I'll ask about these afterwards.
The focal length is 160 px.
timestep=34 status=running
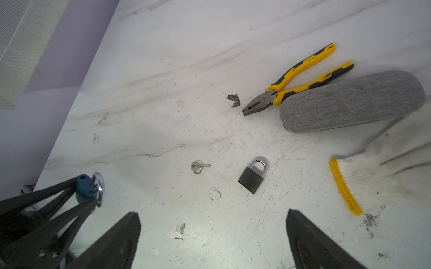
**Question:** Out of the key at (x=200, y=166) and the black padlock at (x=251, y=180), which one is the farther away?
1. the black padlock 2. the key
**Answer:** 2

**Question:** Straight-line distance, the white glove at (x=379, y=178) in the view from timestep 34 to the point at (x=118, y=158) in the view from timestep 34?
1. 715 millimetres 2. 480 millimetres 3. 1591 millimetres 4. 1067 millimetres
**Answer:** 2

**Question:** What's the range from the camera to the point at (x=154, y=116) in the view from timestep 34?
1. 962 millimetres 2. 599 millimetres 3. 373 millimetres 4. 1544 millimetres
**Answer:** 3

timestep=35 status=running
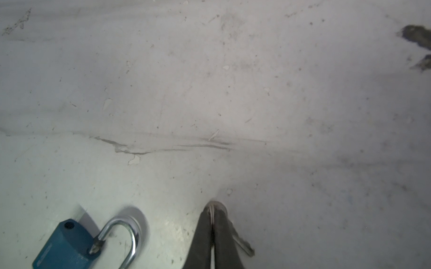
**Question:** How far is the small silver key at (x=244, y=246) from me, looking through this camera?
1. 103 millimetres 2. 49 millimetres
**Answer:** 1

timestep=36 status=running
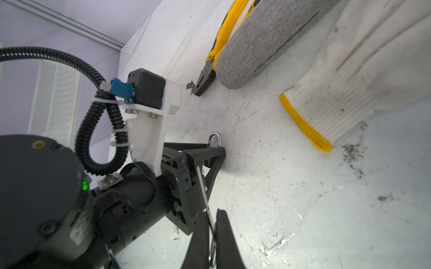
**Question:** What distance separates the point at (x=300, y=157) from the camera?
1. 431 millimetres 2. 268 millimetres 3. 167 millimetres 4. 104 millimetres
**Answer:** 3

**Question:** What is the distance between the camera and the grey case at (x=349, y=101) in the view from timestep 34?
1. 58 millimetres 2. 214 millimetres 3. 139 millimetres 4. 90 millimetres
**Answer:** 2

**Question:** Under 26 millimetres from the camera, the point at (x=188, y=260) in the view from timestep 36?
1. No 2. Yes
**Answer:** 1

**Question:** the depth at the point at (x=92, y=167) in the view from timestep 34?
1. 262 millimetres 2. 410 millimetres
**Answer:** 2

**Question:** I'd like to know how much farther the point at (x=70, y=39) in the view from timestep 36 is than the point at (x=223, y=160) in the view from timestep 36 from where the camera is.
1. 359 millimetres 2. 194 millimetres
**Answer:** 1

